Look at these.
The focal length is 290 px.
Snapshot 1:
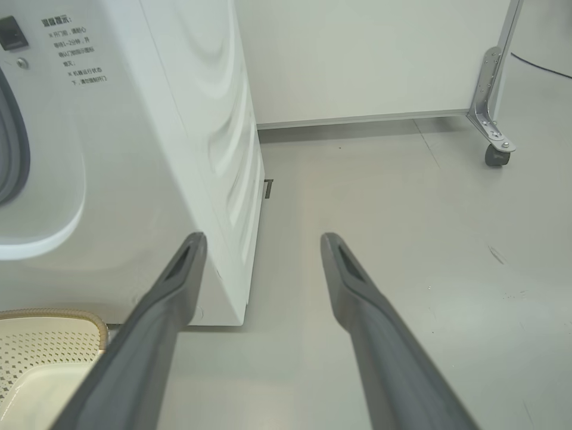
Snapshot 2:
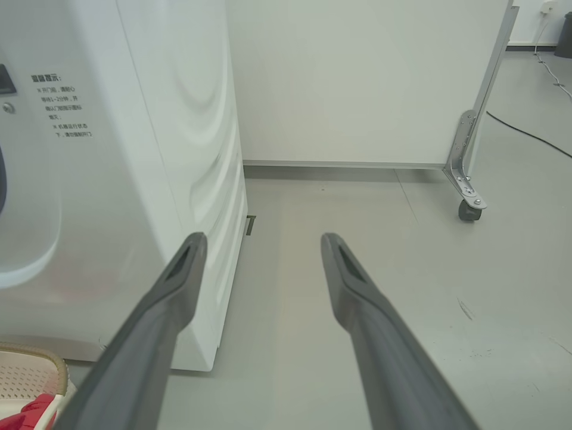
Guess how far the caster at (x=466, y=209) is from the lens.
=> 77.8 centimeters.
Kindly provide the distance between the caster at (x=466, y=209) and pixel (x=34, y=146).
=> 85.8 centimeters.
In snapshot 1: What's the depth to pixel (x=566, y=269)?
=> 53.5 centimeters.
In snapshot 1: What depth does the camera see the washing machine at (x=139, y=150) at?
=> 24.5 centimeters.
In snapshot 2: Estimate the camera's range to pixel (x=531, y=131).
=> 141.2 centimeters.
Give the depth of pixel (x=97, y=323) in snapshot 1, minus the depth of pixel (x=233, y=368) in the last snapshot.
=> -12.5 centimeters.
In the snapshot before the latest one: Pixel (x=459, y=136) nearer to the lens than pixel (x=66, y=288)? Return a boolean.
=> False
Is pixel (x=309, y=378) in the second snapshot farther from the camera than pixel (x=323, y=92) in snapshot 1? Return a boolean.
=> False
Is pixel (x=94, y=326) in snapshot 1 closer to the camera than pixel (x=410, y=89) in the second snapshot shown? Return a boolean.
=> True
